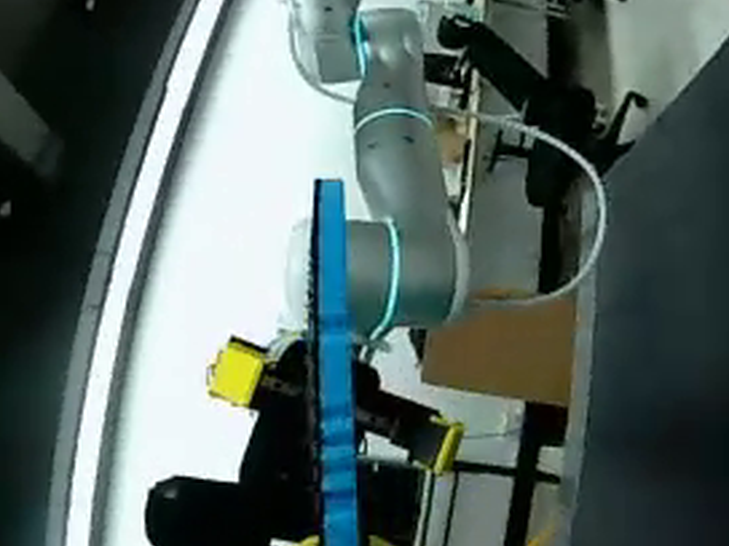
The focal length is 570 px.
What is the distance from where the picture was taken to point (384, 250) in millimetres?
501

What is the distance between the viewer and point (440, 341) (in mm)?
2392

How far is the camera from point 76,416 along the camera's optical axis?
8.739 feet

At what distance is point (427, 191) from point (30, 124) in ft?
9.282

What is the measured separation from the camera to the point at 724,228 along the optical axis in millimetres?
525

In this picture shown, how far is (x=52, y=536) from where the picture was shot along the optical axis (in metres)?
2.456

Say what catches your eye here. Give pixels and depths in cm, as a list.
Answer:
- insole (333,341): 10.4 cm

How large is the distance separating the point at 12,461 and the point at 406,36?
125.03 inches

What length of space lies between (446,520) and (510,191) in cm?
198.8

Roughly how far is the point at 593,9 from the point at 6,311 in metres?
4.114

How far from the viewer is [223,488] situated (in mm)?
2038

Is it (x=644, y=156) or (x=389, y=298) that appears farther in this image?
(x=644, y=156)

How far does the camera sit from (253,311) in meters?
3.209

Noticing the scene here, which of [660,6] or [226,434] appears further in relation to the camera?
[226,434]

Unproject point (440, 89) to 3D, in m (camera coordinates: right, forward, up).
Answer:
(0.472, 3.359, 1.140)

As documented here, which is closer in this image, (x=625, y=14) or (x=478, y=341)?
(x=478, y=341)

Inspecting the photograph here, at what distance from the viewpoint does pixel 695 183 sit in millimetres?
601

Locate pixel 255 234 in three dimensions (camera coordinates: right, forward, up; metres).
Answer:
(-0.645, 3.339, 0.236)
